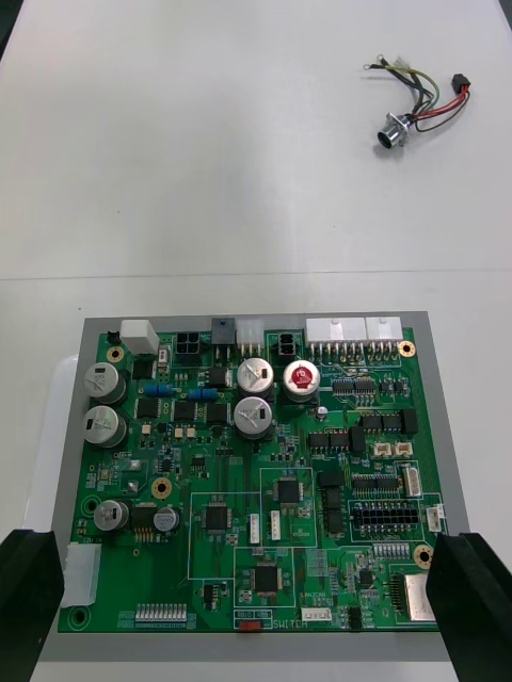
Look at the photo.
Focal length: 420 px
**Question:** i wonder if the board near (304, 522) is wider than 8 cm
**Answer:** Yes

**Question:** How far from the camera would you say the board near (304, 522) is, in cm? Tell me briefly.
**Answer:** Relative to the camera, the board near (304, 522) sits at a depth of 19.3 cm.

